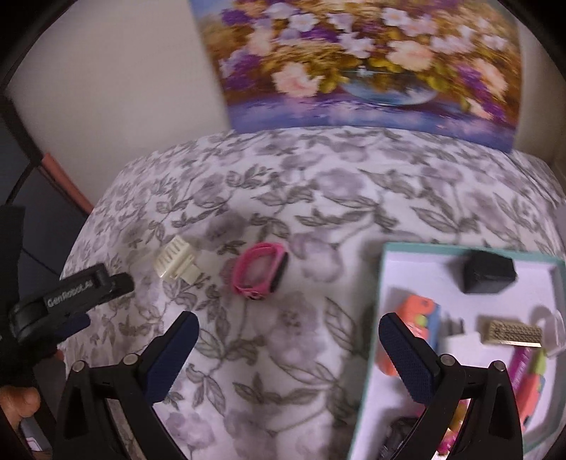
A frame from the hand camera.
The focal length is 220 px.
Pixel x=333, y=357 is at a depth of 17 cm.
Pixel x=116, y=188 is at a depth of 48 cm.
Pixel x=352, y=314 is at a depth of 19 cm.
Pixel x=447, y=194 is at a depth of 22 cm.
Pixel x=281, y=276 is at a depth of 22 cm.
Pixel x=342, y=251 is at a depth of 22 cm.
